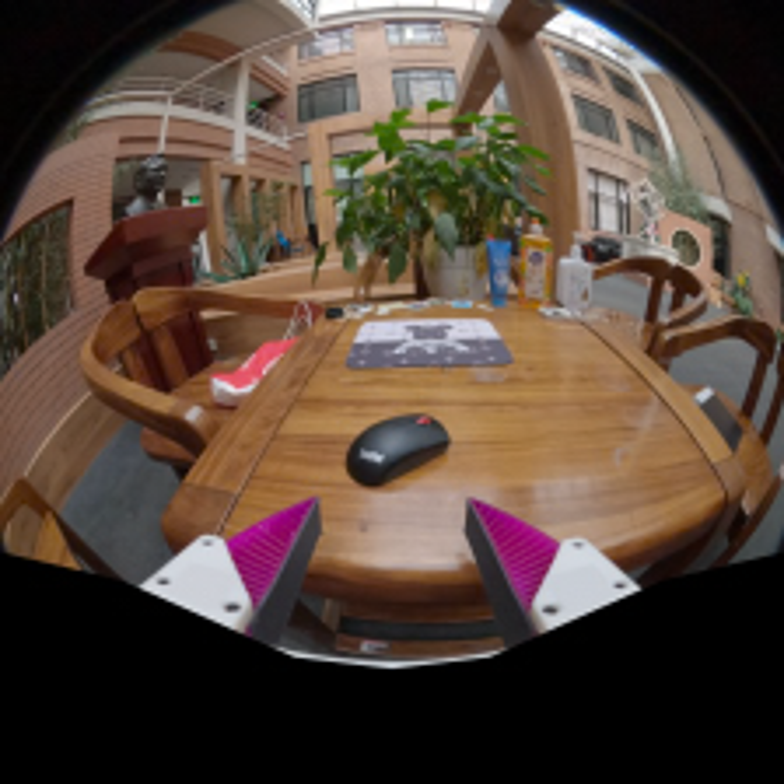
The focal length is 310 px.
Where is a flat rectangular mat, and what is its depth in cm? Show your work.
Location: (425, 344)
Edges: (355, 342), (502, 342)
Size in pixels = 502 - 355 = 147 px
Physical size ≈ 25.2 cm
Distance = focal length * physical size / size in pixels = 310 * 25.2 / 147 = 53.1 cm
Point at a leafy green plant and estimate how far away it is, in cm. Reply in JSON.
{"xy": [428, 183], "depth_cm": 91.0}
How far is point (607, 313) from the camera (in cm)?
121.2
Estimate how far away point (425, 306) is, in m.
0.703
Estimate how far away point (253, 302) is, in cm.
91.6
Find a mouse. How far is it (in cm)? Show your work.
Location: (397, 446)
Edges: (347, 470), (438, 424)
Size in pixels = sqrt((438 - 347)^2 + (470 - 424)^2) = 102 px
Physical size ≈ 9.3 cm
Distance = focal length * physical size / size in pixels = 310 * 9.3 / 102 = 28.3 cm
